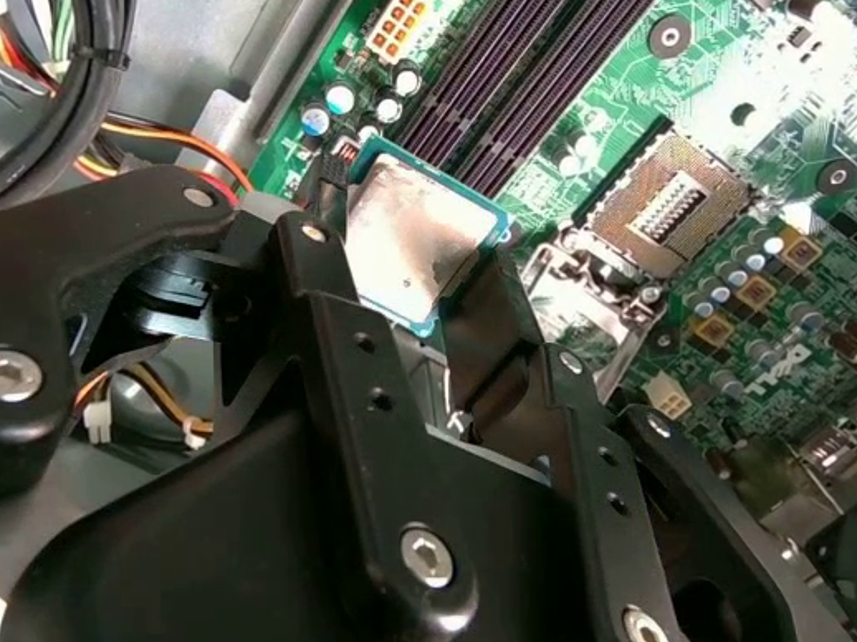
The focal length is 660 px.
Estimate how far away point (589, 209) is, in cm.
21.0
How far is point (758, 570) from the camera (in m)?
0.095
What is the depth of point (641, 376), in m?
0.244
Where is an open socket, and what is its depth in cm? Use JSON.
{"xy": [665, 197], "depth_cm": 20.7}
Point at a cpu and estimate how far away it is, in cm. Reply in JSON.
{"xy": [421, 232], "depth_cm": 14.8}
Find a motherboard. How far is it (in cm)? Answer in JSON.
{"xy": [745, 42], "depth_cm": 18.5}
